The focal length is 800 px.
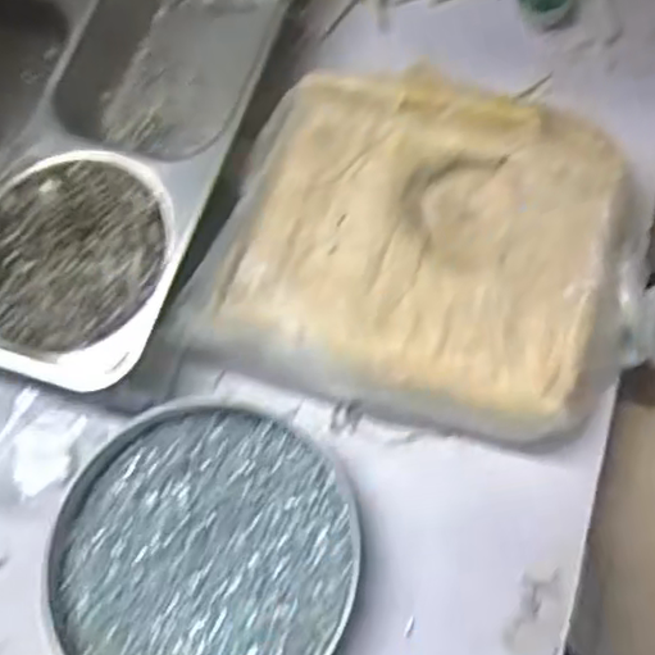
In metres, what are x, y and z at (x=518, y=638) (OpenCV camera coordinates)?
(0.084, 0.135, 0.355)

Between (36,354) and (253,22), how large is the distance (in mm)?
225

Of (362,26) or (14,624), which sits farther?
(362,26)

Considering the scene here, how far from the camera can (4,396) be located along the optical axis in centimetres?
43.0

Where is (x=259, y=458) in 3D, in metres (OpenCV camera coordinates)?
(-0.030, 0.060, 0.390)

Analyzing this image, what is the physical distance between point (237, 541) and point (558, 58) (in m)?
0.302

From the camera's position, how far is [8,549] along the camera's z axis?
412mm

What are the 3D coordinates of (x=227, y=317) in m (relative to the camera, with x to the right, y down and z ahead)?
(-0.046, -0.006, 0.390)

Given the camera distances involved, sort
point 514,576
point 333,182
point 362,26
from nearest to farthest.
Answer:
point 514,576 → point 333,182 → point 362,26

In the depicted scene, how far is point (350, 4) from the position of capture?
45.7cm

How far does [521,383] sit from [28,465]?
241mm

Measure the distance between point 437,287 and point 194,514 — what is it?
154 mm

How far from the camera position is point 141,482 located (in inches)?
15.61

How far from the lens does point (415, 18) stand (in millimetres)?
454

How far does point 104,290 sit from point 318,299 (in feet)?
0.330

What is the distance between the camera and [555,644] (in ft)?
1.155

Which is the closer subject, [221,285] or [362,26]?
[221,285]

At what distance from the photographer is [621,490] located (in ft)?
1.312

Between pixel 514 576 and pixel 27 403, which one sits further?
pixel 27 403

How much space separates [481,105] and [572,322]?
0.118m

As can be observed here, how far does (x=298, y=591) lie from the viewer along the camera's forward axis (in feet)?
1.209

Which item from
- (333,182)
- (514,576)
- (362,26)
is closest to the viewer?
(514,576)

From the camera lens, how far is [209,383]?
1.337ft
